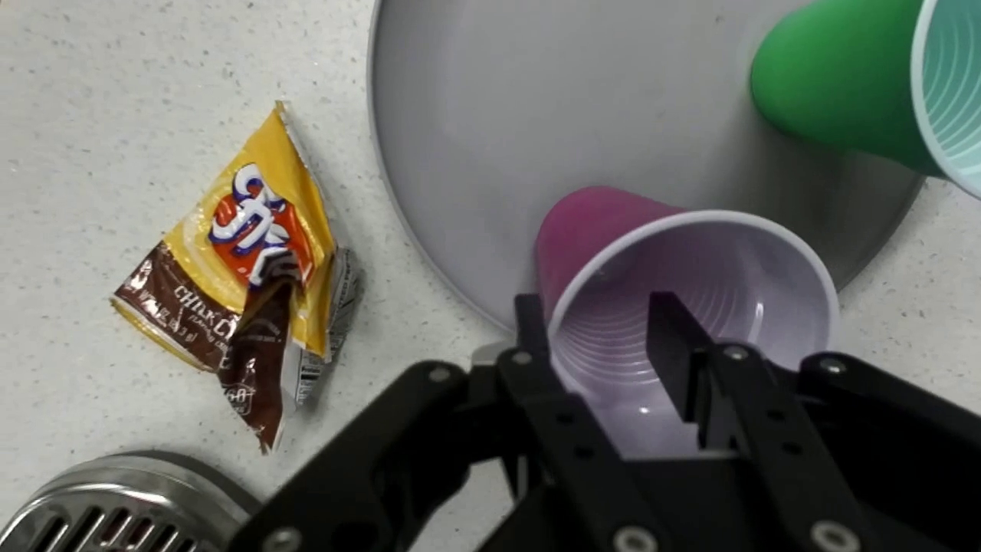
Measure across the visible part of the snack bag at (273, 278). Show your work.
Physical size ≈ 9.5 cm
Endpoints: (194, 210), (344, 339)
Apparent size = √((344 - 194)² + (339 - 210)²) = 198 px
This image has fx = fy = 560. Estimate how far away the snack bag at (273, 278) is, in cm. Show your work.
Depth = focal length × physical size / apparent size = 560 × 9.5 / 198 = 26.9 cm
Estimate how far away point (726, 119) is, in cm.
26.8
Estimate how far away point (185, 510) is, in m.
0.273
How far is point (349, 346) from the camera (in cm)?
29.7
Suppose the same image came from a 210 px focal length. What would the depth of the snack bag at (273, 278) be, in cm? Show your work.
Depth = focal length × physical size / apparent size = 210 × 9.5 / 198 = 10.1 cm
